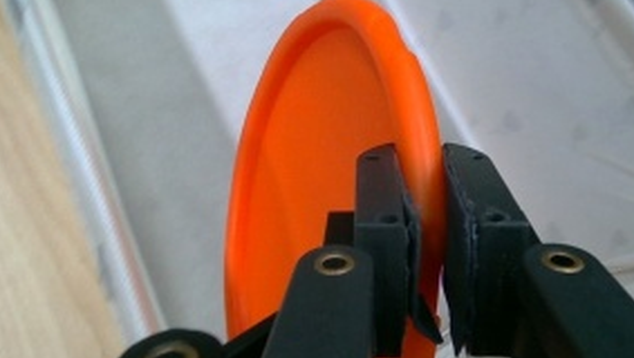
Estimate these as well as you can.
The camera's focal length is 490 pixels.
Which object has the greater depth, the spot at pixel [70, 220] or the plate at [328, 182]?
Ranking the spot at pixel [70, 220] and the plate at [328, 182] by depth, the farther comes out as the spot at pixel [70, 220].
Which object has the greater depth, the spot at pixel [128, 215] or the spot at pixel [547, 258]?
Ranking the spot at pixel [128, 215] and the spot at pixel [547, 258] by depth, the farther comes out as the spot at pixel [128, 215].
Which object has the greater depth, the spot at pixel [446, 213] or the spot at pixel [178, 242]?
Ranking the spot at pixel [446, 213] and the spot at pixel [178, 242] by depth, the farther comes out as the spot at pixel [178, 242].
